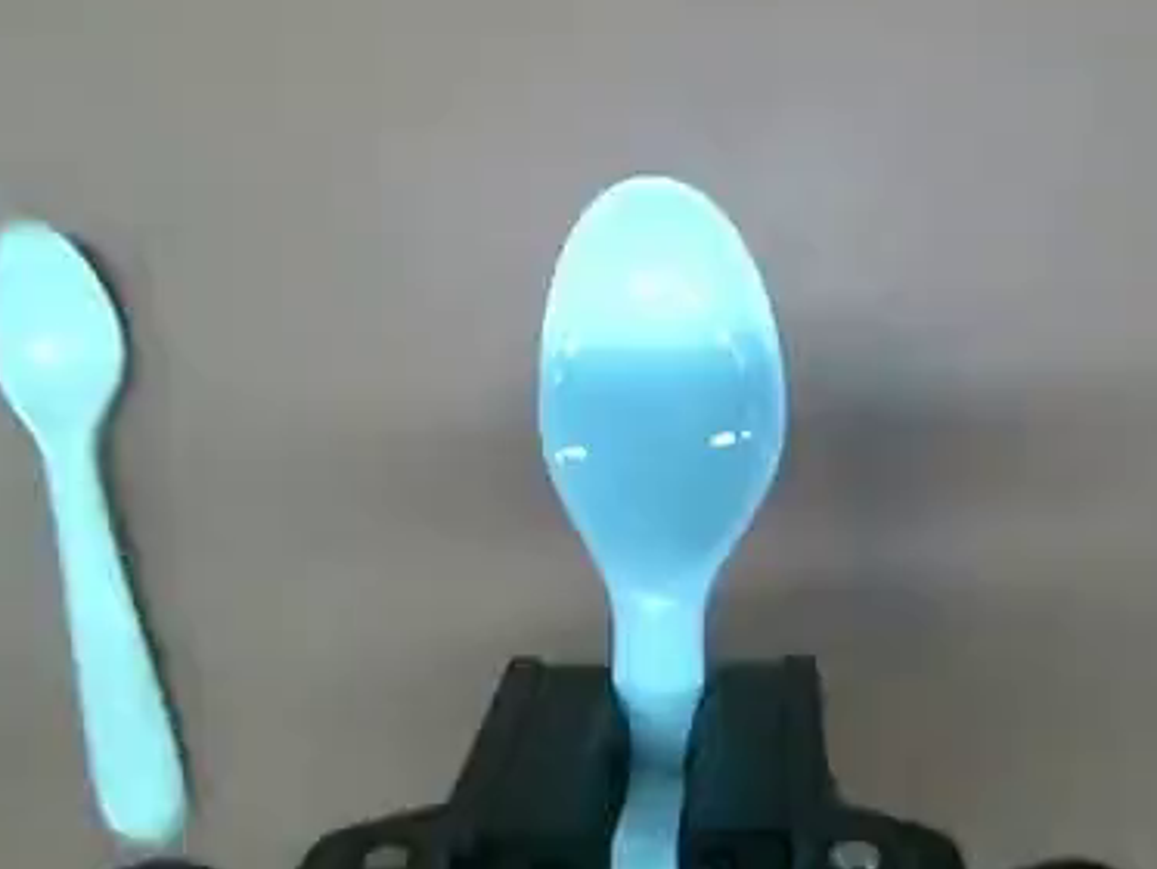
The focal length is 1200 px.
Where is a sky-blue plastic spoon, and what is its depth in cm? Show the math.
Location: (57, 349)
Opposite edges: (36, 225), (139, 843)
Size in the image = sqrt((139 - 36)^2 + (843 - 225)^2) = 627 px
Actual size: about 16.0 cm
Distance from the camera = focal length * actual size / size in the image = 1200 * 16.0 / 627 = 30.6 cm
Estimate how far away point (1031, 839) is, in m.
0.30
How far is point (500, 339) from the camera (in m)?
0.30
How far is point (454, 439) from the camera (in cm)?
30.4
